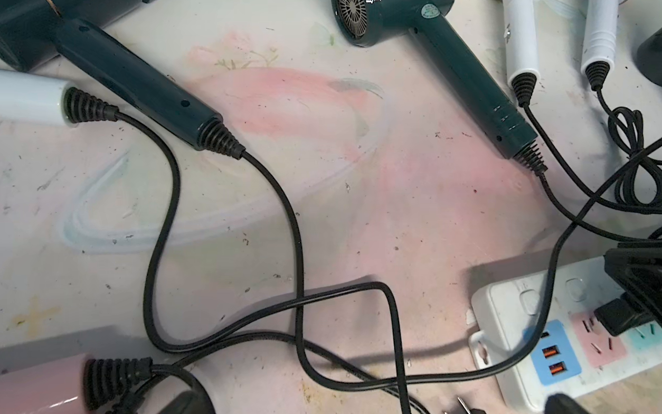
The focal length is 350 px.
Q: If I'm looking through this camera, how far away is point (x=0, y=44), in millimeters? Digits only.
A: 270
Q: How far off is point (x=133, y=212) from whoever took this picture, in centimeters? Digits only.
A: 26.7
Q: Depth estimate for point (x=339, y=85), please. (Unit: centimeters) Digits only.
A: 33.1
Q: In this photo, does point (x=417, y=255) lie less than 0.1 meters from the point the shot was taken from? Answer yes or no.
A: No.
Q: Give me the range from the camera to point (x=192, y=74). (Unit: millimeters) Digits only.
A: 318
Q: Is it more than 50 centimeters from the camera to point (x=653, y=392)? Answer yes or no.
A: No.
